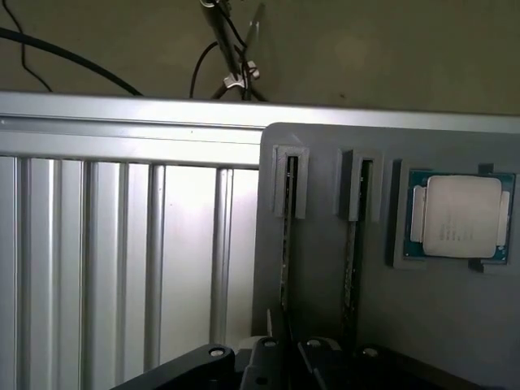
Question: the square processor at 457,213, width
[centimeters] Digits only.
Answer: 5.2

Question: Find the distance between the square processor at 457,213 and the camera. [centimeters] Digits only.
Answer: 16.3

